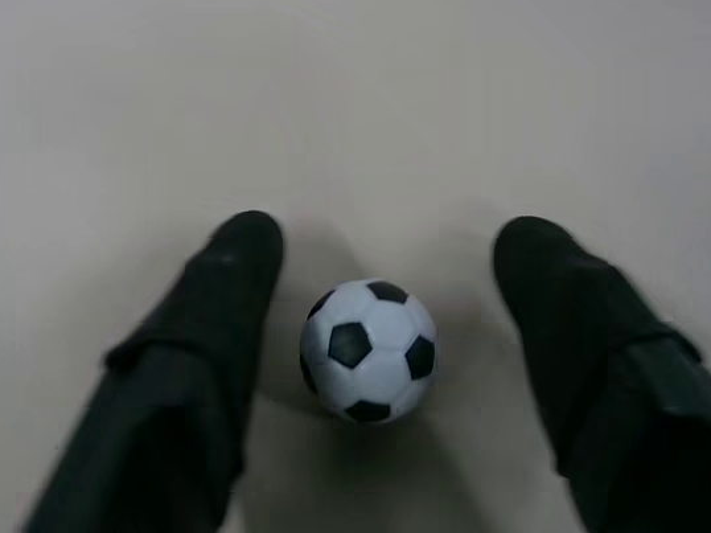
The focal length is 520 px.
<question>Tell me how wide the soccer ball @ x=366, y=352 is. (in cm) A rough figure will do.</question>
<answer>2 centimeters.</answer>
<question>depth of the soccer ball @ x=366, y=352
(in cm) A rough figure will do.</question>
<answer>8 centimeters.</answer>
